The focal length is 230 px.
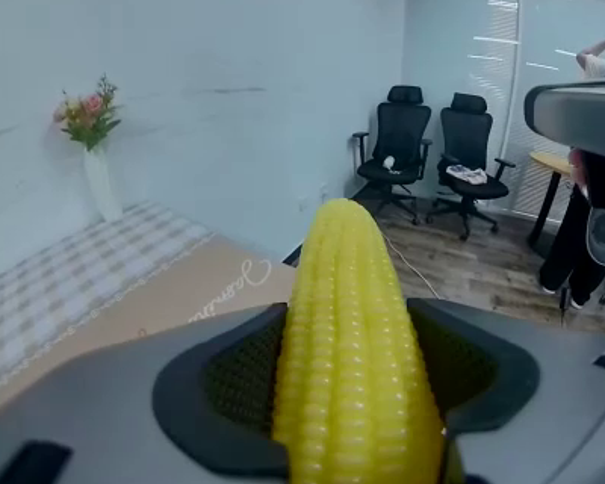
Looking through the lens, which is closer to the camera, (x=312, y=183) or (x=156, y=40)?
(x=156, y=40)

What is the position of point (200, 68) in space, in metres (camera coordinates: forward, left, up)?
(0.613, 0.367, 0.556)

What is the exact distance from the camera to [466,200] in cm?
162.8

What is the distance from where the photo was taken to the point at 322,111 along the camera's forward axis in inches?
48.74

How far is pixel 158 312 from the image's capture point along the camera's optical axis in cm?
32.8

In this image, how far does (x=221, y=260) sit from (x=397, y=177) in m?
1.48

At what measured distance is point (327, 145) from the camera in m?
1.41

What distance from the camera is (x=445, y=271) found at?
129.1 centimetres

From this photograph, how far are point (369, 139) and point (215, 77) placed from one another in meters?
1.61

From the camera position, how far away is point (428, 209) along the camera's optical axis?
1.89m

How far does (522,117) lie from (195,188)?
2449 millimetres

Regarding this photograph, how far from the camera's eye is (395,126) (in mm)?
1697

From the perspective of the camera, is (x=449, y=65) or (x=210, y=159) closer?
(x=210, y=159)

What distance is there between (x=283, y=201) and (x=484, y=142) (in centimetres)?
171.4

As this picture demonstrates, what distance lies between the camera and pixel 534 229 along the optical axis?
4.350ft

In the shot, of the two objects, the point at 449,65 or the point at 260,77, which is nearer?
the point at 260,77

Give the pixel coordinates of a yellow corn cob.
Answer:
[354,378]

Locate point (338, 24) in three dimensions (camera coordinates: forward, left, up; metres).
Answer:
(1.010, -0.174, 1.325)
